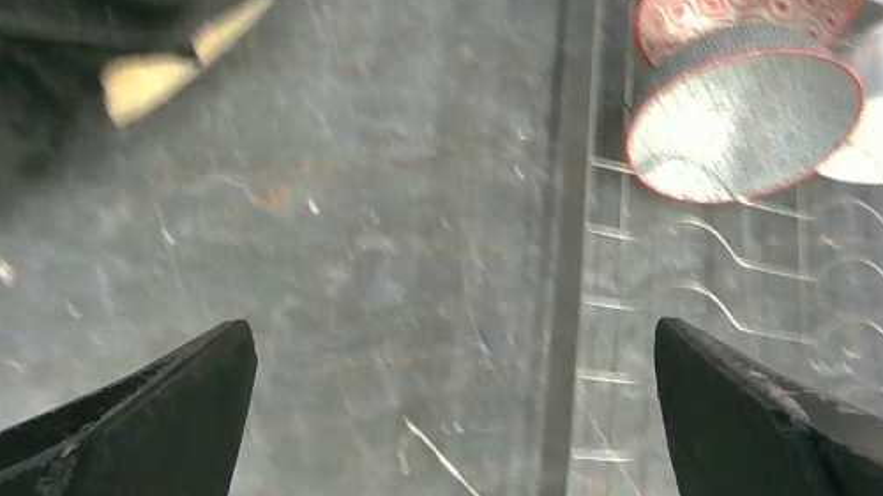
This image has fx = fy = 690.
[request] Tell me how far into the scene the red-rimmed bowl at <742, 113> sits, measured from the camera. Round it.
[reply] 16 in
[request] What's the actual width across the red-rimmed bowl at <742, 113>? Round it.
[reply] 4 in
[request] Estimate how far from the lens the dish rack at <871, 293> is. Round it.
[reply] 19 in
